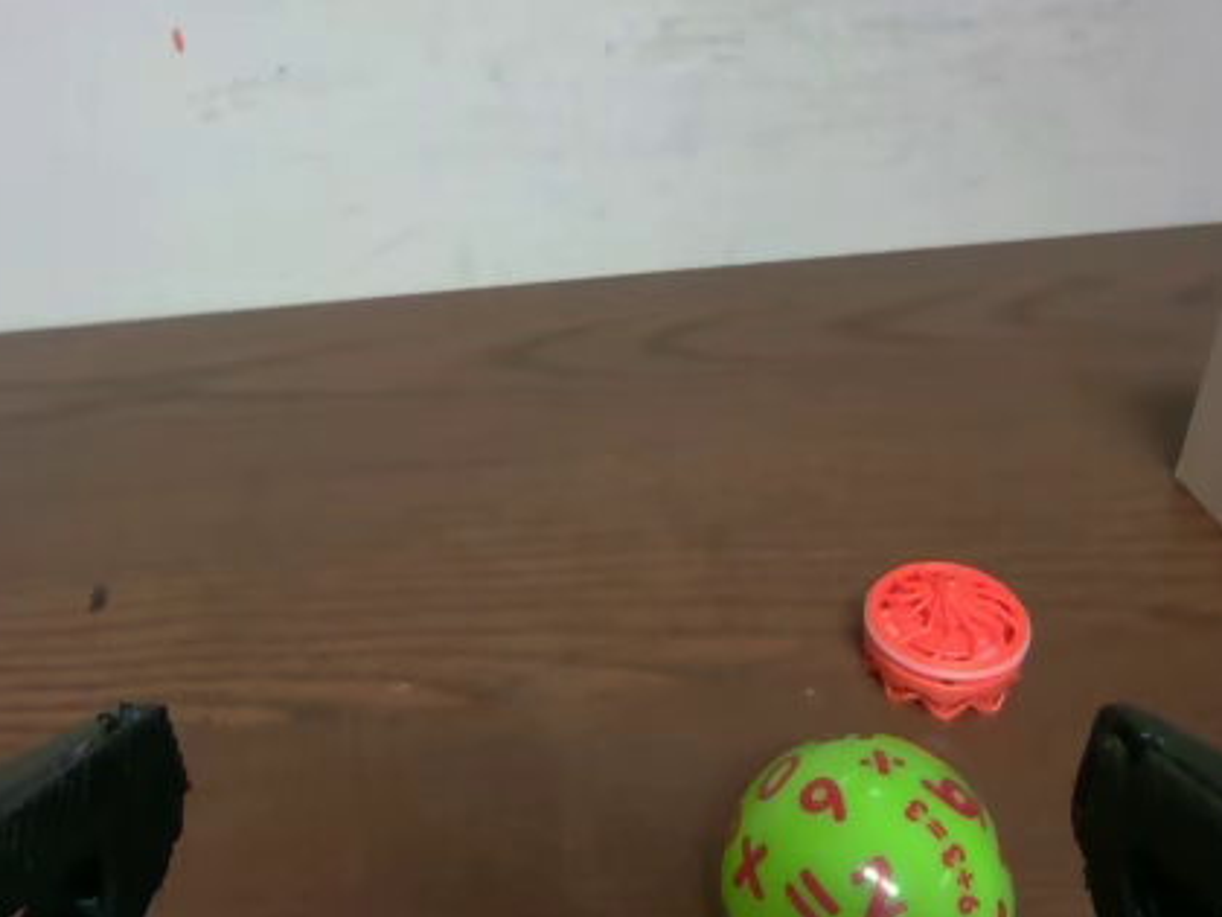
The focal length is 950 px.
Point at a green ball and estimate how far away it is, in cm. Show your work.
Location: (859, 857)
Edge pixels: (728, 838), (996, 838)
Span in pixels = 996 - 728 = 268 px
Physical span ≈ 5.9 cm
Distance = focal length · physical span / span in pixels = 950 · 5.9 / 268 = 20.9 cm
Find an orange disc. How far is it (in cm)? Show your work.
Location: (944, 618)
Edge pixels: (865, 640), (1028, 640)
Span in pixels = 1028 - 865 = 163 px
Physical span ≈ 5.0 cm
Distance = focal length · physical span / span in pixels = 950 · 5.0 / 163 = 29.1 cm
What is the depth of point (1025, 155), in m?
0.577
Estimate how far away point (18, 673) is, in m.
0.348
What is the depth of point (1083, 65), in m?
0.550
